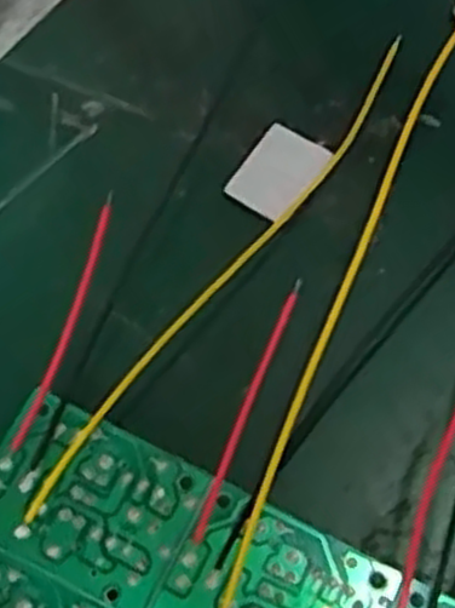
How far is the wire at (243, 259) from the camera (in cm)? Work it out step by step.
Endpoints: (383, 79), (24, 523)
Physical size: about 11.0 cm
Size in pixels = sqrt((383 - 24)^2 + (523 - 79)^2) = 571 px
Focal length: about 900 px
Depth = focal length * physical size / size in pixels = 900 * 11.0 / 571 = 17.3 cm
